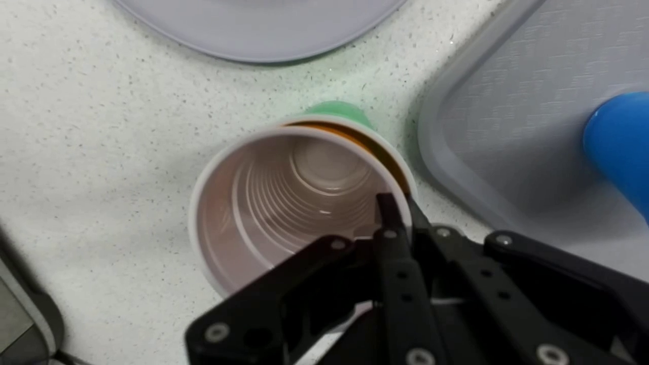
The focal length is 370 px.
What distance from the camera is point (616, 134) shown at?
0.235m

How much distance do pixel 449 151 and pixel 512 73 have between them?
68mm

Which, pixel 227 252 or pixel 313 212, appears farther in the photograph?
pixel 313 212

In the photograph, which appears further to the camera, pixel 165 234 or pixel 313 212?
pixel 165 234

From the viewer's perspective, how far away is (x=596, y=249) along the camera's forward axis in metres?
0.313

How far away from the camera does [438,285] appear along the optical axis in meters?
0.120

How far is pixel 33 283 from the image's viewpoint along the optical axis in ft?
1.291

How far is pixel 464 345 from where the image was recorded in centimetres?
8.2

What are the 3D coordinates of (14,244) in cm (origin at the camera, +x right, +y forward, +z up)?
(-31.0, 37.0, -6.1)

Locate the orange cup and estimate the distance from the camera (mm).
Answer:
(283,213), 211 mm

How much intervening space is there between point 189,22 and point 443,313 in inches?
9.46

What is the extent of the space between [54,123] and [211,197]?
23.3 cm

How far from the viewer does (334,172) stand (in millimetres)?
245

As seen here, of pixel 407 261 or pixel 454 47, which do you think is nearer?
pixel 407 261

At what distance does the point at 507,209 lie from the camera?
0.991 ft

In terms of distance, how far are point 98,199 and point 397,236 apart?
12.23 inches

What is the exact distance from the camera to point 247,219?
18.7 cm

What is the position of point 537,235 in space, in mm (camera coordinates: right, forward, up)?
(174, 309, -44)
